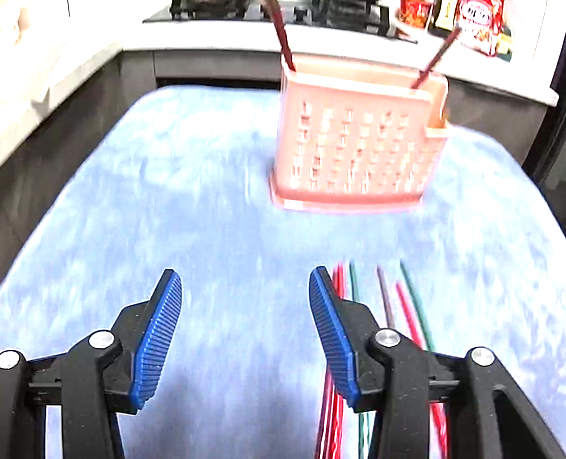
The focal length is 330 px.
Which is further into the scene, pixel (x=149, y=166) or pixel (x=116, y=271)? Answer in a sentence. The more distant is pixel (x=149, y=166).
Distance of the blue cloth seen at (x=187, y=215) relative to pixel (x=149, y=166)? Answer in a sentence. The distance is about 4.0 inches.
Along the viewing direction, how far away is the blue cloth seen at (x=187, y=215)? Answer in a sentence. I'd estimate 13.1 inches.
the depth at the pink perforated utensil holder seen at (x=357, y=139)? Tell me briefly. Around 12.0 inches.
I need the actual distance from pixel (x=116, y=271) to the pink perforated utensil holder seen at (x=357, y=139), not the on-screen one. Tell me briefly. About 10.1 inches apart.
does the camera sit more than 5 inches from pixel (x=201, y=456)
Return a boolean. True
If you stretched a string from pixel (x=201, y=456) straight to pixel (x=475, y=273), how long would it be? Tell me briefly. About 12.4 inches, straight-line.
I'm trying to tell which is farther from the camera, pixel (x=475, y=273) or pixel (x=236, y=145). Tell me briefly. Probably pixel (x=236, y=145).
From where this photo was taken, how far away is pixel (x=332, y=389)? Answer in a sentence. I'd say 9.1 inches.
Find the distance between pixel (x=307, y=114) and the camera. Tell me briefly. 11.1 inches.
